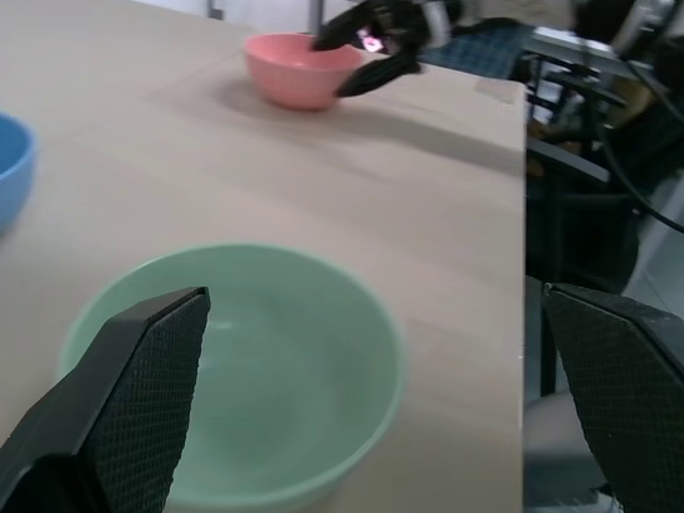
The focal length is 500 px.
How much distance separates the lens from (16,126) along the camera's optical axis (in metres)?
0.32

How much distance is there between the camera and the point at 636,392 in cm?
7.4

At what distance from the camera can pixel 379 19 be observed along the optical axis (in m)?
0.45

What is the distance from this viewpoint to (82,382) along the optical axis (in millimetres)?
64

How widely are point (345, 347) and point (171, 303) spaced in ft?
0.53

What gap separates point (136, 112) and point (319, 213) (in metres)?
0.23

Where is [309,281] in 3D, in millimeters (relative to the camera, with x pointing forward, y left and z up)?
(248, 16, -12)

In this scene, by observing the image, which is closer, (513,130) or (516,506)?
(516,506)

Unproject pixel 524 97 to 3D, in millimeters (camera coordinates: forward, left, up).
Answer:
(656, -241, 210)

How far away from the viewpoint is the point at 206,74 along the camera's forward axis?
558 mm

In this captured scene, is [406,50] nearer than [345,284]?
No

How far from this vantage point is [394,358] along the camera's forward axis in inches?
8.04

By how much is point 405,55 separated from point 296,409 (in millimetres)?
353

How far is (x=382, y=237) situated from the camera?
1.146ft

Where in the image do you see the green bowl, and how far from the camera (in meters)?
(243, 370), 0.239 meters

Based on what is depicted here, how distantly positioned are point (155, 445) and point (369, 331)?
0.524 feet

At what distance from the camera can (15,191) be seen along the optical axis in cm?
28.6

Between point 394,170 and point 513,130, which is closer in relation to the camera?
point 394,170
